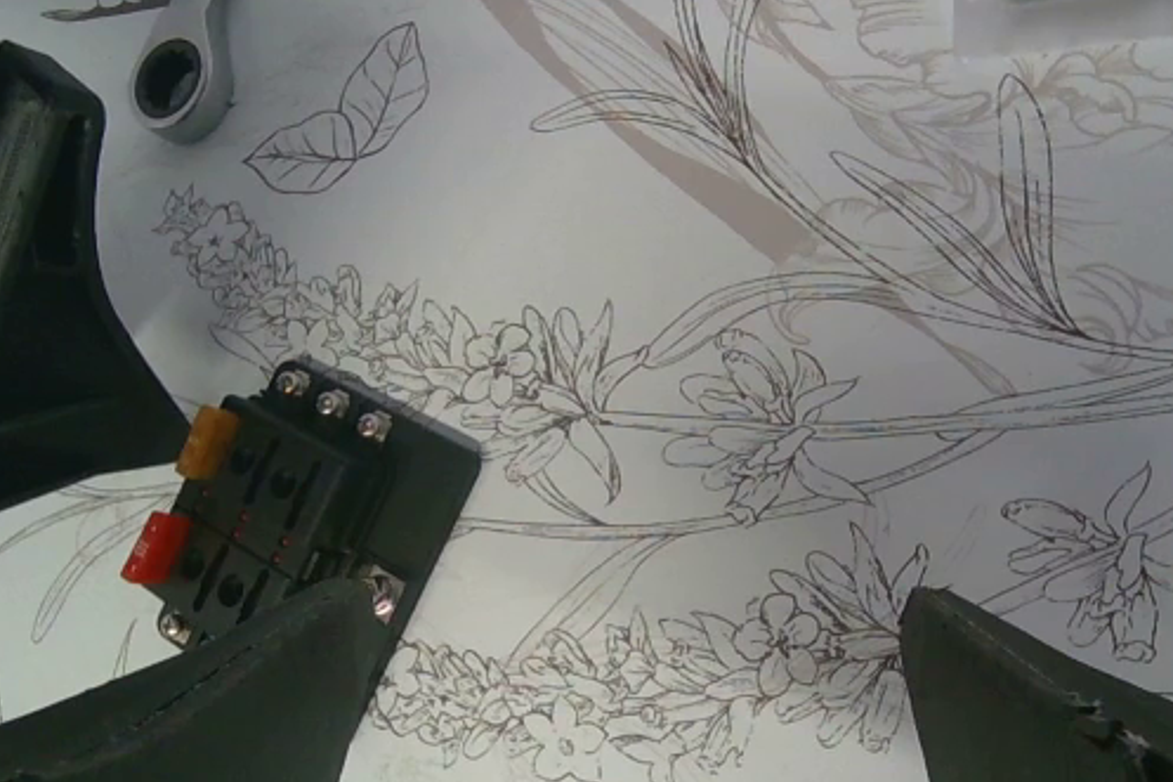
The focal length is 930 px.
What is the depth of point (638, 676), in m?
0.217
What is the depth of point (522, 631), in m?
0.229
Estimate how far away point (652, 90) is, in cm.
23.9
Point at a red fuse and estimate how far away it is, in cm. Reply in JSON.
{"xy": [166, 530], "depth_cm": 23.3}
